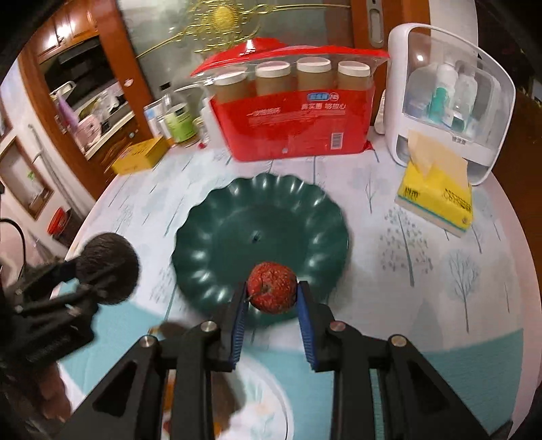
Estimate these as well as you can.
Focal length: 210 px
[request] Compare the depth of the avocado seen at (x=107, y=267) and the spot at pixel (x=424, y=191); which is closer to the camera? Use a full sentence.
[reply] Looking at the avocado seen at (x=107, y=267) and the spot at pixel (x=424, y=191), what sits nearer the lens is the avocado seen at (x=107, y=267).
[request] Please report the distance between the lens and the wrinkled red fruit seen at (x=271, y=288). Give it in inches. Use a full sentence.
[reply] The depth of the wrinkled red fruit seen at (x=271, y=288) is 4.2 inches.
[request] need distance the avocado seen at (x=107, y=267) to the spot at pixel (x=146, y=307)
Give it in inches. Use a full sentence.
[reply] Measured in 3D, the distance from the avocado seen at (x=107, y=267) to the spot at pixel (x=146, y=307) is 7.2 inches.
